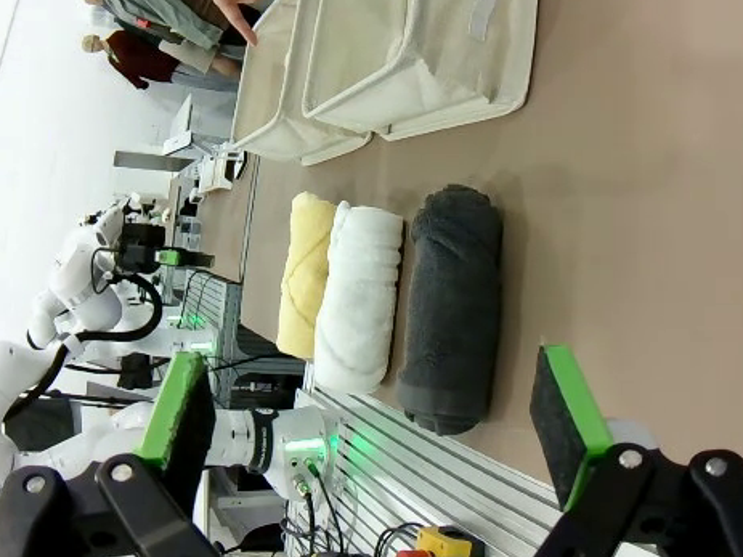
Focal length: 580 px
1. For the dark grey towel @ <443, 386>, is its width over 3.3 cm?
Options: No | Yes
Yes
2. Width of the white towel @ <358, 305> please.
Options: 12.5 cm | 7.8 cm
7.8 cm
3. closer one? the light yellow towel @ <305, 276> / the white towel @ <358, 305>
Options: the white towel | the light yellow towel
the white towel
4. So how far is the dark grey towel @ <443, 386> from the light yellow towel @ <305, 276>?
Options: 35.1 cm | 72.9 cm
35.1 cm
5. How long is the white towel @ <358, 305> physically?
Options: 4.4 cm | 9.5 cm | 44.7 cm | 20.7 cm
20.7 cm
